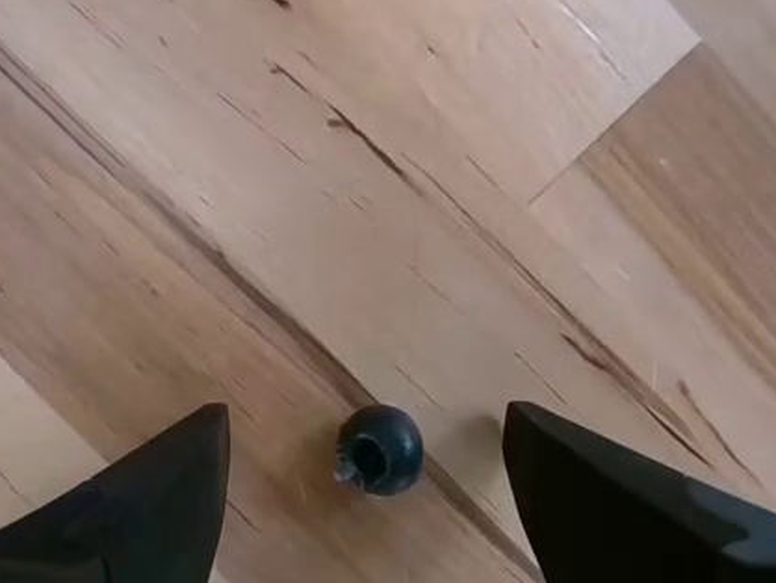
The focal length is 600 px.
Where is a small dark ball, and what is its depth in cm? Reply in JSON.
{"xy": [379, 450], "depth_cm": 10.0}
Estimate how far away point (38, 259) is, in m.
0.11
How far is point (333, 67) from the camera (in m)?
0.10
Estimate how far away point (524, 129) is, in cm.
10.6
